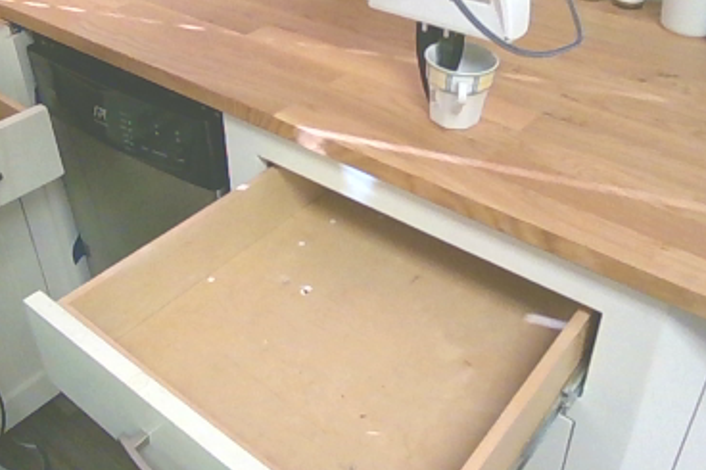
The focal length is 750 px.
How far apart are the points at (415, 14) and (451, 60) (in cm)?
6.6
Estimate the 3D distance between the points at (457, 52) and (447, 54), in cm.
1.1
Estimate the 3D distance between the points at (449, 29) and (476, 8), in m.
0.050
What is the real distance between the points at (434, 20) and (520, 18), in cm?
10.0
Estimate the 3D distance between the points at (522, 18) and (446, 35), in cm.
9.4
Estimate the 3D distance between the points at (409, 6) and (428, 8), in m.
0.027
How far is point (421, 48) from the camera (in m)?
0.861
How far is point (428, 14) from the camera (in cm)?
82.6
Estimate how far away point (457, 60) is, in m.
0.847
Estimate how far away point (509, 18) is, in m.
0.753
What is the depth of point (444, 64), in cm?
84.6
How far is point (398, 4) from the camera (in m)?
0.851
